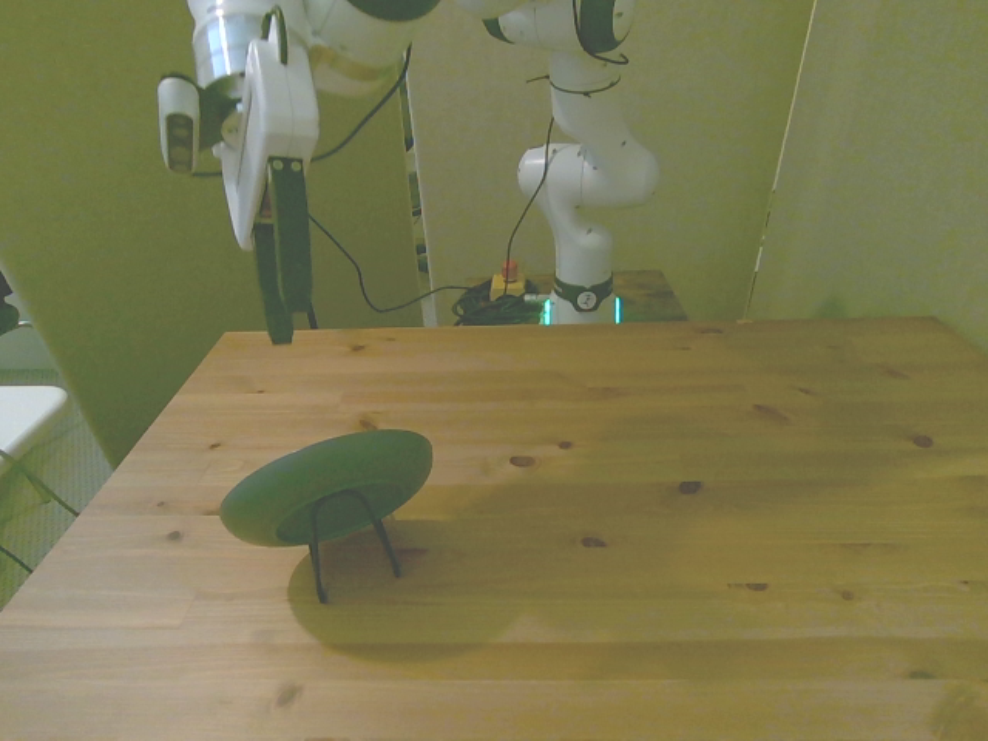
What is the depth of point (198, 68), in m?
0.431
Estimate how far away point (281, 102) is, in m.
0.362
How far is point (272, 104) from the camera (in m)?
0.359
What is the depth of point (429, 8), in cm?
46.1
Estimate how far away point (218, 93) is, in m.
0.434
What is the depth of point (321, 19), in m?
0.474
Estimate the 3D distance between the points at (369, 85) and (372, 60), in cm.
4.0
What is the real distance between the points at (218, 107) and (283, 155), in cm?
9.3
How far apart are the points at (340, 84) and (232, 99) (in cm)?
12.5
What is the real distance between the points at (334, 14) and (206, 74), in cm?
11.2
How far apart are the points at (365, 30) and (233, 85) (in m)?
0.114
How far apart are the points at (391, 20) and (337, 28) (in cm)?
4.7
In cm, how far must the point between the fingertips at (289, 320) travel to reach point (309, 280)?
5.1
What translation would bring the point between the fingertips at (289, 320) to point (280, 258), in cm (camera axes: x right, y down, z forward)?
0.9, -3.7, -4.5
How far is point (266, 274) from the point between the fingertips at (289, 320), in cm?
6.2
